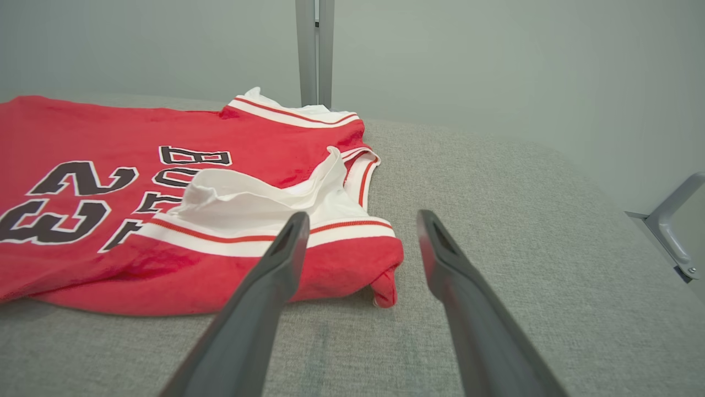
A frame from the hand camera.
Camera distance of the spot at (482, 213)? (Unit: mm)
~244 millimeters
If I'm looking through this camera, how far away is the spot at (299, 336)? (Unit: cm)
~15.2 centimeters
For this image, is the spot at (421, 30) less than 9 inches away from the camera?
nope
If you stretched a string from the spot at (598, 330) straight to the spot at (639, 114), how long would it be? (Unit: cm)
~70.2 centimeters
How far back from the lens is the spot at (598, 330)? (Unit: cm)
~17.4 centimeters
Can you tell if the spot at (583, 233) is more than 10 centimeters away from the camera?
yep
